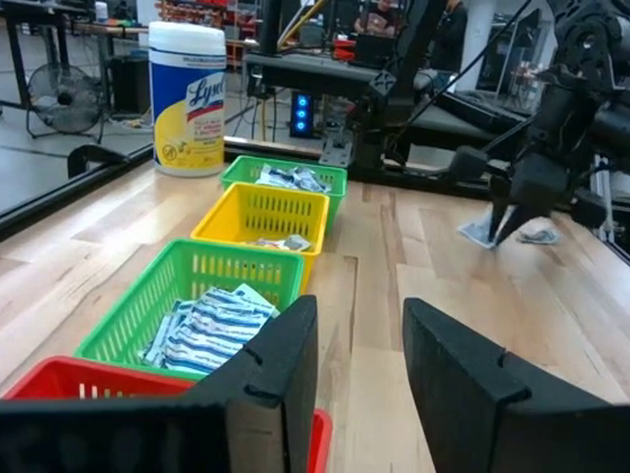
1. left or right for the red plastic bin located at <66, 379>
left
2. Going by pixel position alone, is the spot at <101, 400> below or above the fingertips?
below
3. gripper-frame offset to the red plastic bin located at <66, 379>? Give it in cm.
15.1cm left, 9.3cm down, 9.2cm forward
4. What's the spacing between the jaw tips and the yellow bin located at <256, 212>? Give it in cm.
about 42.0cm
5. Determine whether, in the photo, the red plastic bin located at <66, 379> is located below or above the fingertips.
below
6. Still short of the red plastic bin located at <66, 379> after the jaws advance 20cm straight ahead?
no
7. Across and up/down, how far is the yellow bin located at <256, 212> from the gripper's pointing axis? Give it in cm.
9.5cm left, 8.8cm down
